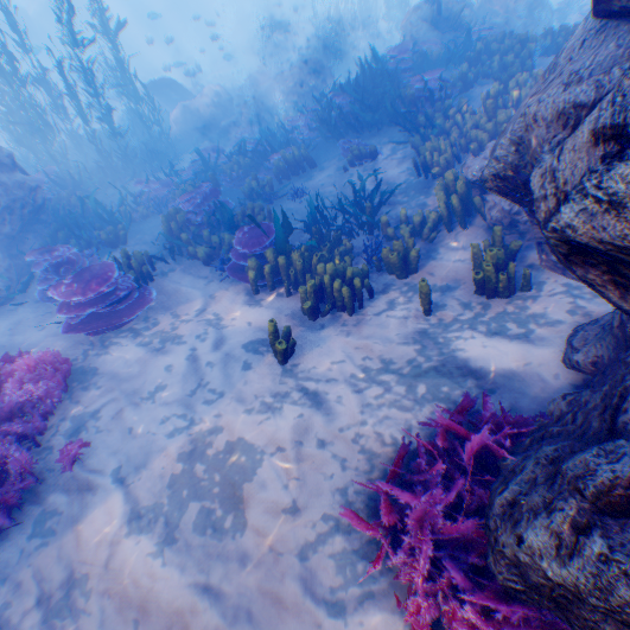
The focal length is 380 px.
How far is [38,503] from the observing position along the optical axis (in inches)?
166

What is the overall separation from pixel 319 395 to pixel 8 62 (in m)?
14.8

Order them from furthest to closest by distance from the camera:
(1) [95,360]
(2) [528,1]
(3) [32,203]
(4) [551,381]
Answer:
(2) [528,1] → (3) [32,203] → (1) [95,360] → (4) [551,381]

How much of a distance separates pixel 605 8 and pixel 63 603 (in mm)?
7361

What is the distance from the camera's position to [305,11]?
57355 mm

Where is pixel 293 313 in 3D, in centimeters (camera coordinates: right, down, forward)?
(-35, -1, 625)

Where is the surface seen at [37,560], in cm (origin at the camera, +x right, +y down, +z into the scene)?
(-282, 250, 379)

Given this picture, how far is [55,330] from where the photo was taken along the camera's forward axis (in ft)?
23.0

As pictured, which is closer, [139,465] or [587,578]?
[587,578]

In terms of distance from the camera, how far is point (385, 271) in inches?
269

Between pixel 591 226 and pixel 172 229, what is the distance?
8.39 metres

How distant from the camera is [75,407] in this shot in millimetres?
5317

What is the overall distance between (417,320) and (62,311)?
228 inches

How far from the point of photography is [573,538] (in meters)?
2.23

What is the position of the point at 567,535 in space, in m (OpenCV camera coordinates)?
(1.53, 1.34, 2.27)

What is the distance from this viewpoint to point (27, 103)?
488 inches

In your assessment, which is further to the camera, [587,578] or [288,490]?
[288,490]

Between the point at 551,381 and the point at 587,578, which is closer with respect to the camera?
the point at 587,578

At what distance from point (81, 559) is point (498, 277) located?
5788mm

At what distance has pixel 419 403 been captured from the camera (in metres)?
4.37

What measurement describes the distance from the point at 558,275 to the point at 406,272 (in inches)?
84.7

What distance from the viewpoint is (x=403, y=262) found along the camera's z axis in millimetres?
6450

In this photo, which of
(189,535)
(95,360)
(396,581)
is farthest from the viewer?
(95,360)
